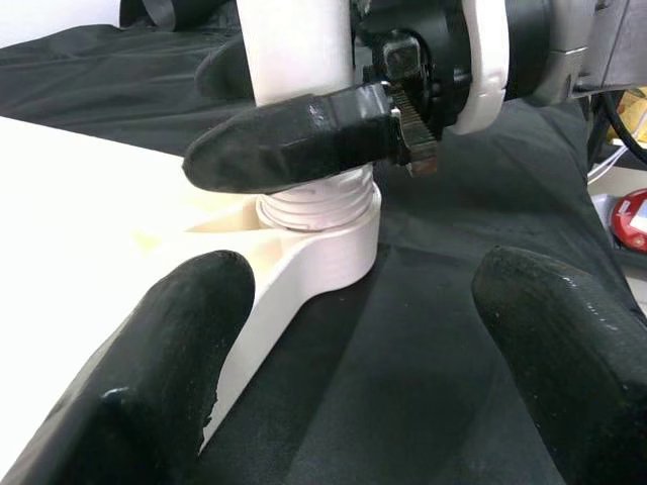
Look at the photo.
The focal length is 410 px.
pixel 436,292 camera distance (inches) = 7
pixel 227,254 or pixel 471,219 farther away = pixel 471,219
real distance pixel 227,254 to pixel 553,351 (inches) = 3
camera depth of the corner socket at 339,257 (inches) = 7
